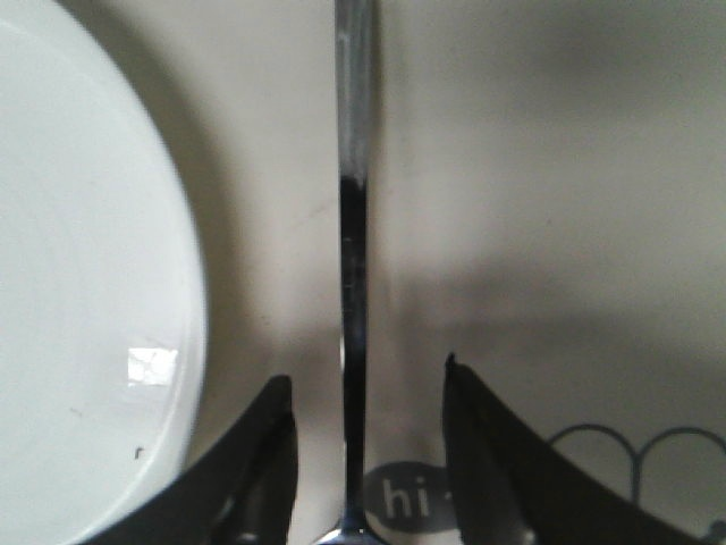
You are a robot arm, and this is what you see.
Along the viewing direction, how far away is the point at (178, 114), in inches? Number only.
5.7
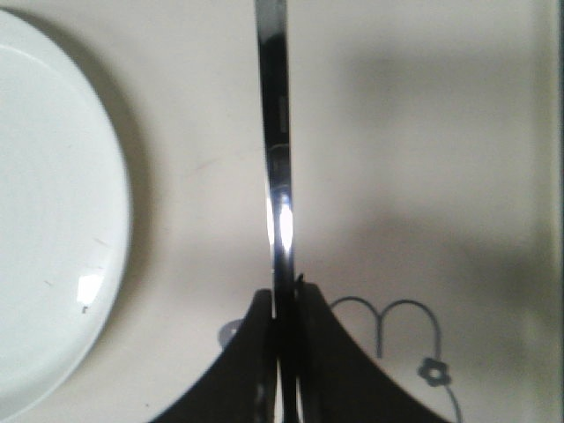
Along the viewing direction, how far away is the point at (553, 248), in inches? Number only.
6.6
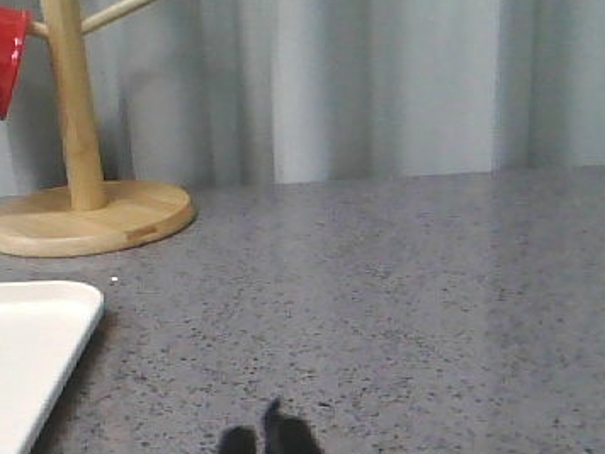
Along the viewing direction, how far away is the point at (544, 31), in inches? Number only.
26.3
